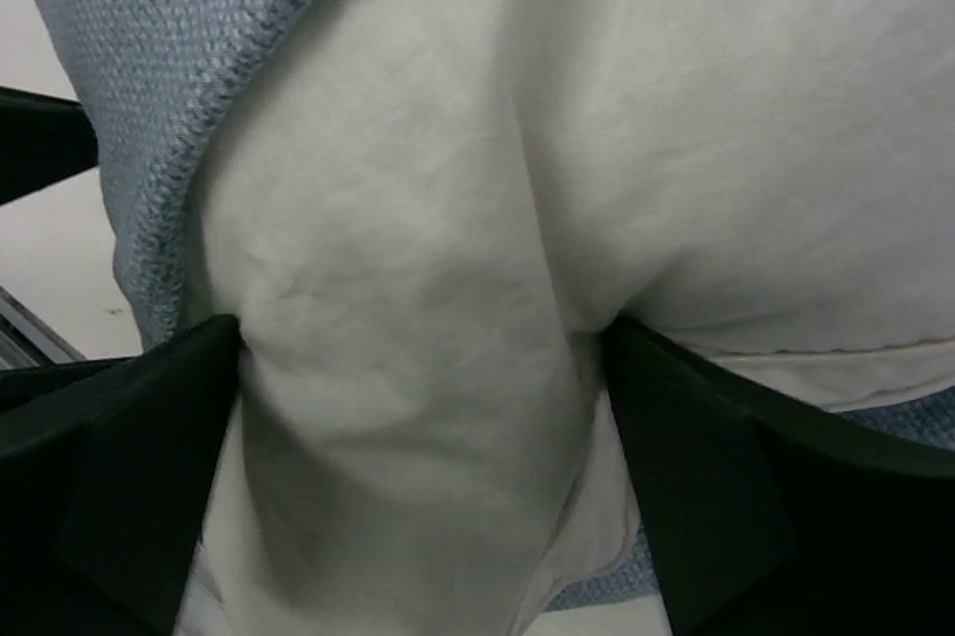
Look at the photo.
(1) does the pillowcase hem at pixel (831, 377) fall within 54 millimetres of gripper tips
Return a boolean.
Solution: False
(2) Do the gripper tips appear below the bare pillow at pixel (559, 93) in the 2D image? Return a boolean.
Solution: True.
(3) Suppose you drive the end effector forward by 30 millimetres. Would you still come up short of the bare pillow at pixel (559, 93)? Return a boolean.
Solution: False
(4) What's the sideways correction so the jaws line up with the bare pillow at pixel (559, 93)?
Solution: Maybe 27 millimetres to the right.
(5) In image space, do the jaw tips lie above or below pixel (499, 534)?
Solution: In the shot, the jaw tips are above pixel (499, 534).
